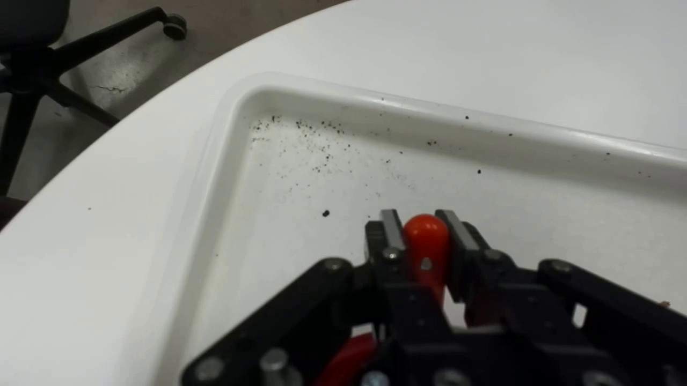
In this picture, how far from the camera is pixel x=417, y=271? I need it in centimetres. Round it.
approx. 15 centimetres

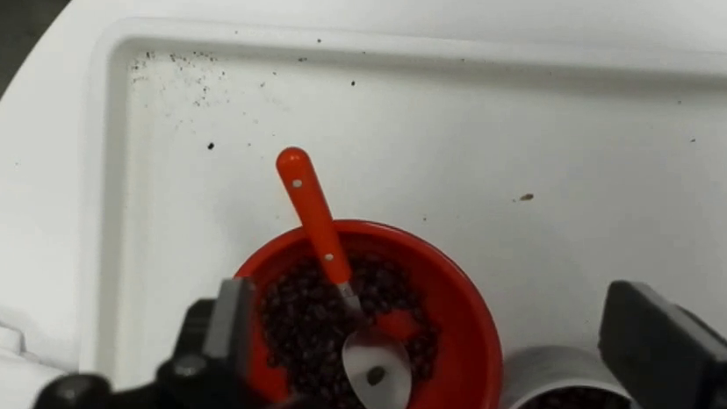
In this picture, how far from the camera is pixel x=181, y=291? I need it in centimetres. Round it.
approx. 43 centimetres

